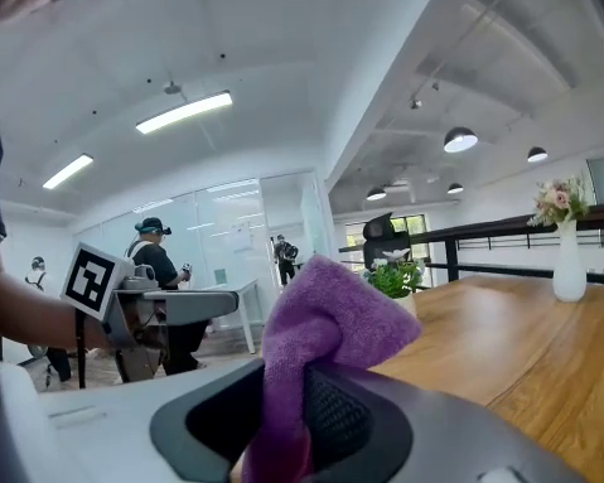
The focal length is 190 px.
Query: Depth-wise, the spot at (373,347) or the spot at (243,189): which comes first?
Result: spot at (373,347)
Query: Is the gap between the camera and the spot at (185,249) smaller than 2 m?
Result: no
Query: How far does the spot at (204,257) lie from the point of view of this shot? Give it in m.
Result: 2.84
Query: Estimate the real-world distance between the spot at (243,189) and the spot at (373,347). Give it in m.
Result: 3.24
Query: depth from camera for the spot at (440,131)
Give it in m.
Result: 3.78
